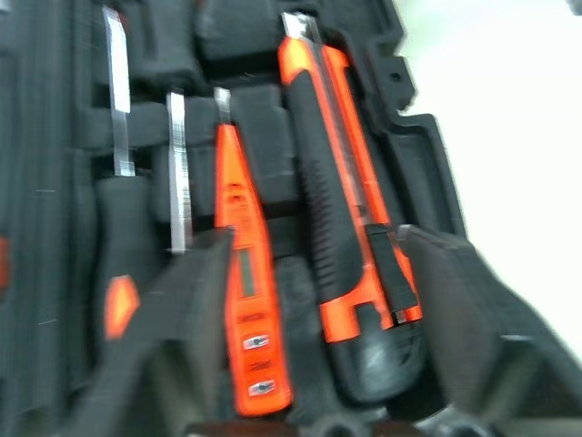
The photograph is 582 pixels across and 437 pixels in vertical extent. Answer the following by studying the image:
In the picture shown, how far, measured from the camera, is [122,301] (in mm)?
118

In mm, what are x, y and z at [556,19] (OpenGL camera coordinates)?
(135, 101, -181)

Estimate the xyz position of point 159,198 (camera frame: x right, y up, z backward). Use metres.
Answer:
(-0.050, 0.008, -0.137)

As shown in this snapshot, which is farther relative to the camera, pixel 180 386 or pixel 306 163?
pixel 306 163

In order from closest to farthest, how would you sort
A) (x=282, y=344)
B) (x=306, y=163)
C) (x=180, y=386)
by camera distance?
(x=180, y=386) < (x=282, y=344) < (x=306, y=163)

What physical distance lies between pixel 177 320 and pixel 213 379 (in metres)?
0.02

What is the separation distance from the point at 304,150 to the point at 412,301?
68mm

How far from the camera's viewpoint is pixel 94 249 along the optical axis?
0.421ft

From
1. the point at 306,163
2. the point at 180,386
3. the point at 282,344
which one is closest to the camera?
the point at 180,386

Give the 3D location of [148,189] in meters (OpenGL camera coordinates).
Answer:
(-0.054, 0.011, -0.137)

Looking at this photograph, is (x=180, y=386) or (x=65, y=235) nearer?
(x=180, y=386)

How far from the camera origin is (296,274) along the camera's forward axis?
127 mm

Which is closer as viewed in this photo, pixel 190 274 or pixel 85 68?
pixel 190 274

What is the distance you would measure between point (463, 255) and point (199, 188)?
9.6 centimetres

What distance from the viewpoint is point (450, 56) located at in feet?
0.58

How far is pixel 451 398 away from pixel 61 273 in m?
0.12

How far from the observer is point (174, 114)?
0.476ft

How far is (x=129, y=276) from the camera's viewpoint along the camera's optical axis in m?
0.12

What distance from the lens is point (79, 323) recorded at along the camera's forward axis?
11.8cm

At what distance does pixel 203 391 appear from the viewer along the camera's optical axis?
0.07 m

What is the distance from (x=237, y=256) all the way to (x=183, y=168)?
0.04m

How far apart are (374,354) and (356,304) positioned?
16 millimetres

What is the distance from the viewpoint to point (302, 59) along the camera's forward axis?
149 millimetres
